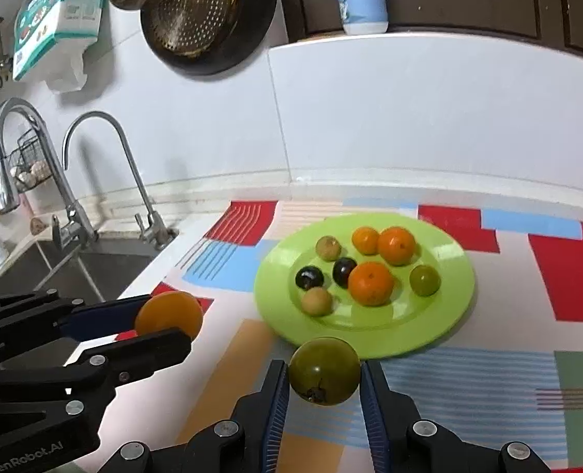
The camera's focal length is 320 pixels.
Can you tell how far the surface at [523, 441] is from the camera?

about 138 mm

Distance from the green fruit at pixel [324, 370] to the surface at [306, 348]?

about 11 mm

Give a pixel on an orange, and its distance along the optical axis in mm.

[168, 312], 140 mm

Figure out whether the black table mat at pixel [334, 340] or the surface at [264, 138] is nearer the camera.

I'd need a view that shows the black table mat, and this one doesn't.

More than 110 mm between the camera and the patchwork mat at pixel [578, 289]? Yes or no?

yes

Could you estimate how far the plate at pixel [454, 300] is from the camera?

about 246 mm

